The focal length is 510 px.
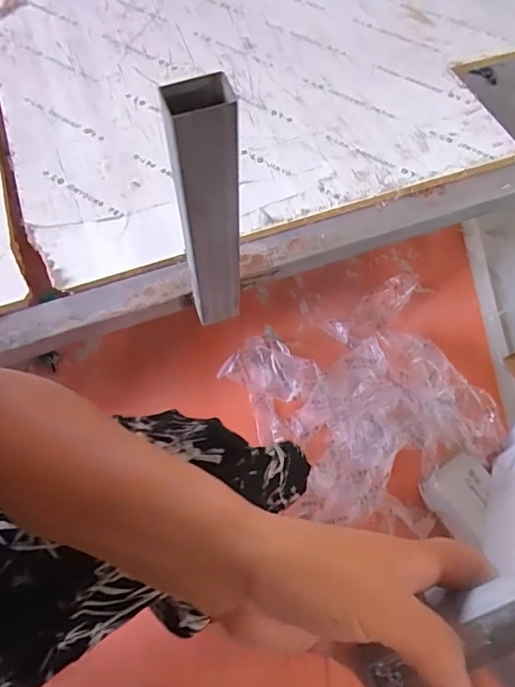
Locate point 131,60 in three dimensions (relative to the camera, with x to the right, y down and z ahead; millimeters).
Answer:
(-253, -568, 1009)

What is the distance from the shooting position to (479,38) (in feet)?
3.339

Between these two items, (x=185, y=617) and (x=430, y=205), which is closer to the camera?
(x=185, y=617)

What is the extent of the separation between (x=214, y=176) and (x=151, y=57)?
0.648m

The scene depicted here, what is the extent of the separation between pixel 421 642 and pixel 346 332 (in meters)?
0.729

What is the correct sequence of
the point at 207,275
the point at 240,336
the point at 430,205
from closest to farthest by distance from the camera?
the point at 207,275, the point at 430,205, the point at 240,336

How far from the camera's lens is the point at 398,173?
2.723ft

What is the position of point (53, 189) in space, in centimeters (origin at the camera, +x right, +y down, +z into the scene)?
(-33.6, -25.5, 83.7)

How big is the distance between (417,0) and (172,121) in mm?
990

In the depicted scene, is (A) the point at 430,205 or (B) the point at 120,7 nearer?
(A) the point at 430,205

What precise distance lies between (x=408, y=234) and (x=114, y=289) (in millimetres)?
478

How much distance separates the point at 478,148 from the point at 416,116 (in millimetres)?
137

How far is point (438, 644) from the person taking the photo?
21.0 centimetres

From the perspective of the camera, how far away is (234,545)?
21.9 cm

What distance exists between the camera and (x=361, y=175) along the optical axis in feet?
2.753

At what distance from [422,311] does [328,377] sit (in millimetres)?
289

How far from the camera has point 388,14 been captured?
107.9cm

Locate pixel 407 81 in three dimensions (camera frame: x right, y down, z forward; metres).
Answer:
(0.285, -0.498, 0.950)

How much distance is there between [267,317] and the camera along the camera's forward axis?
96.1 centimetres

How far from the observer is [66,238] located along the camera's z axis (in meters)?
0.778

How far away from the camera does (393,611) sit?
20.9 cm

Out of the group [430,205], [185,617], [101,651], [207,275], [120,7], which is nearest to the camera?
[185,617]

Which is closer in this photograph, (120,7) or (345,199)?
(345,199)
